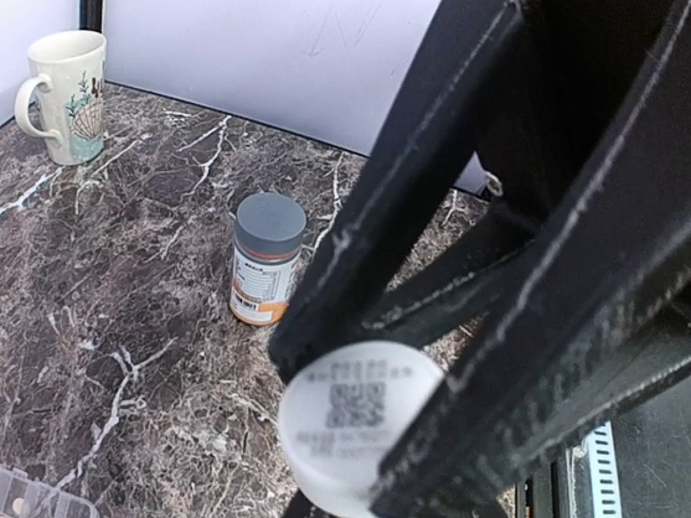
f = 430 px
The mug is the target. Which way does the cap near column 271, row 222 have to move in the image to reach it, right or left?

left

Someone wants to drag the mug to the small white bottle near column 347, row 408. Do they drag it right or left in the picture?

right

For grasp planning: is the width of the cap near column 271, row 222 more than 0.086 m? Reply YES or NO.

NO

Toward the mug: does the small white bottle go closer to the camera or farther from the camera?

farther

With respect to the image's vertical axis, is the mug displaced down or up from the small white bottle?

up

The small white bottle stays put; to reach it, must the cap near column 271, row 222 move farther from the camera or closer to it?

closer

